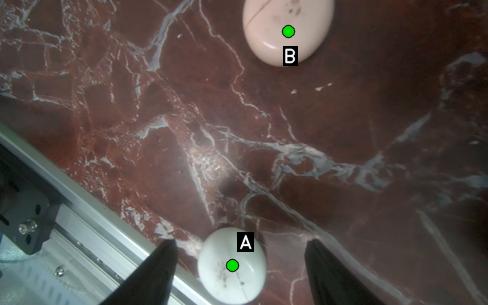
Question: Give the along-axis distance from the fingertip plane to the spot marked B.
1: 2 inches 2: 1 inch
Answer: 1

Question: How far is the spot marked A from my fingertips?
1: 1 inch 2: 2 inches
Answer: 1

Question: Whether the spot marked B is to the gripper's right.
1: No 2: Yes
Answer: 2

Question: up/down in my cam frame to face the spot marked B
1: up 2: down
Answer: 1

